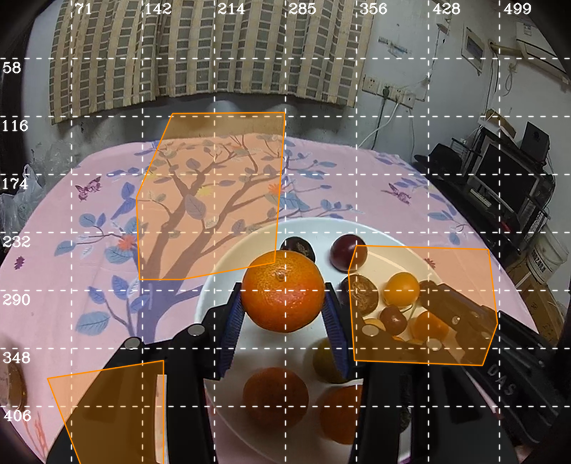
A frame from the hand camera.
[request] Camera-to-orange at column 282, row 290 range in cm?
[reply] ~9.4 cm
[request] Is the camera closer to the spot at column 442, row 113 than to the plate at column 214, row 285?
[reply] nope
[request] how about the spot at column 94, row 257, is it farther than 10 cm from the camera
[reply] yep
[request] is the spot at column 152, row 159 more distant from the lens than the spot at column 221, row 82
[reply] nope
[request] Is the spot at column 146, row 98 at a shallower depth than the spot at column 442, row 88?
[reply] yep
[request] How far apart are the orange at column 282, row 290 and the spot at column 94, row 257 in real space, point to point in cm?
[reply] ~24.7 cm
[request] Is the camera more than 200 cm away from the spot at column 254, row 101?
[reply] nope
